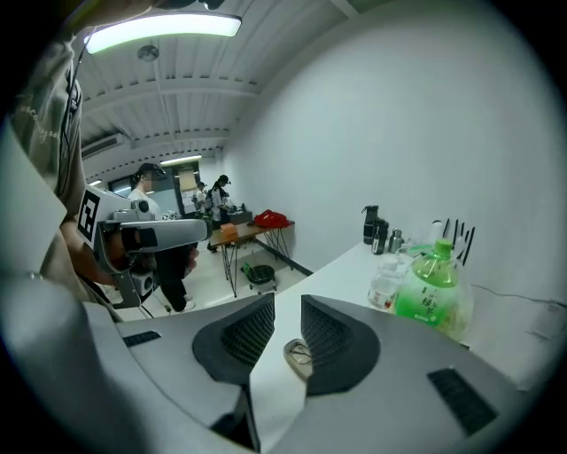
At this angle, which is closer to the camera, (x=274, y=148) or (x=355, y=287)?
(x=355, y=287)

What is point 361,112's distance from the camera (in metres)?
0.700

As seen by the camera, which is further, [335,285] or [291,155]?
[291,155]

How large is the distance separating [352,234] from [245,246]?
2.288 m

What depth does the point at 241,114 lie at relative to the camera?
84.53 inches

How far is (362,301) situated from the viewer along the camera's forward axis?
1.300 ft

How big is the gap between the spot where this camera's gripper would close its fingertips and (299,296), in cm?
42.3

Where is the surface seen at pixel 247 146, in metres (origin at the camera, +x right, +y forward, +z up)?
(-0.714, 2.210, 1.513)

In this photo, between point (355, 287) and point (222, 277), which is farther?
point (222, 277)

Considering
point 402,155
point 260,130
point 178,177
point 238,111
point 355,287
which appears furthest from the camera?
point 178,177

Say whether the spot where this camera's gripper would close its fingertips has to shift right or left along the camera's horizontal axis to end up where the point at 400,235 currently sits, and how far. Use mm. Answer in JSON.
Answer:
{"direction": "right", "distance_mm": 639}

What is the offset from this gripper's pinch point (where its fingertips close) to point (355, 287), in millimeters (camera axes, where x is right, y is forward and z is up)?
(282, 363, -183)

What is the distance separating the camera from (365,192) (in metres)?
0.887

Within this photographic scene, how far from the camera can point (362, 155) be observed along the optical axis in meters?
0.818

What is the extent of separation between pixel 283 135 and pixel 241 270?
6.364 ft

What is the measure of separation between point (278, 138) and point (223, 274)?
6.714ft

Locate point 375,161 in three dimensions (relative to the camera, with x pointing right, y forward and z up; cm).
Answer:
(60.8, 76.0, 45.4)

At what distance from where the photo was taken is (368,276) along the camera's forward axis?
51.4cm

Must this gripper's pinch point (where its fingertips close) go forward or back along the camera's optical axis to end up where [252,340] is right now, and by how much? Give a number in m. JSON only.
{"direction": "back", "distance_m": 0.034}

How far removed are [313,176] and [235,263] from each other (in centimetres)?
179.3

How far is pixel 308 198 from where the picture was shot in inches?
54.34

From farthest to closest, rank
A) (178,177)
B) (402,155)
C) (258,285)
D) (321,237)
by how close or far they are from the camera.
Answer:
(178,177), (258,285), (321,237), (402,155)

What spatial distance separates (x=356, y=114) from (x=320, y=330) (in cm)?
121.6

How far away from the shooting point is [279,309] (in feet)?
1.378

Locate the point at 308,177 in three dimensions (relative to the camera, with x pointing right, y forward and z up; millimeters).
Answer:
(231, 1303, 514)

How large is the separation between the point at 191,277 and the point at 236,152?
2.663m

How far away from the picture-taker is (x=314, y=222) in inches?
55.49
